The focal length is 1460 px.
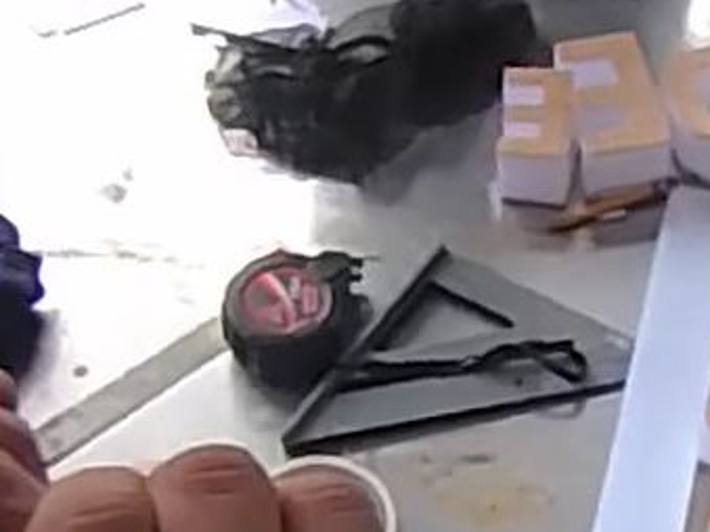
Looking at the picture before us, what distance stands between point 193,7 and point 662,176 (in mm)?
421

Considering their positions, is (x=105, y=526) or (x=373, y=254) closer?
(x=105, y=526)

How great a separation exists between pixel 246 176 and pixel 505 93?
19.4 cm

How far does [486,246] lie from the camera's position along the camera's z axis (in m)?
0.974

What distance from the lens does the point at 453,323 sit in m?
0.927

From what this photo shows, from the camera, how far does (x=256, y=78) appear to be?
110.1 cm

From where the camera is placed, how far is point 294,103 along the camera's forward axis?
1075 millimetres

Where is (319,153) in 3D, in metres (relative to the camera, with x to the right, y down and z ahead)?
(-0.025, -0.080, 1.057)

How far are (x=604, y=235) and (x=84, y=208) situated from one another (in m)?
0.366

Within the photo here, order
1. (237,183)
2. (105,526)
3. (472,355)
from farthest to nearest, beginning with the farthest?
(237,183) > (472,355) > (105,526)

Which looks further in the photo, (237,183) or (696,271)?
(237,183)

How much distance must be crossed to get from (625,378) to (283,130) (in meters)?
0.328

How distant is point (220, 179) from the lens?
1054 millimetres

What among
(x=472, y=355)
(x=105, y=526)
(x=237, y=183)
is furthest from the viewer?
(x=237, y=183)

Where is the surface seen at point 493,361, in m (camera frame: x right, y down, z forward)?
(0.086, 0.059, 0.905)

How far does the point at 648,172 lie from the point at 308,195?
0.775ft

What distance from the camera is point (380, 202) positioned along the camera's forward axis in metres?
1.021

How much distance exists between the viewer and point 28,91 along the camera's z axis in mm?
1165

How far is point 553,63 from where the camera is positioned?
1.022m

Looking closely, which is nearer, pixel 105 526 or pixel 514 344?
pixel 105 526

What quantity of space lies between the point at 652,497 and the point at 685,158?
0.251 metres

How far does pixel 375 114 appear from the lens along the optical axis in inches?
41.65

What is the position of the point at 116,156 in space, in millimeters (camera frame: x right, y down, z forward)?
(-173, -79, 1072)
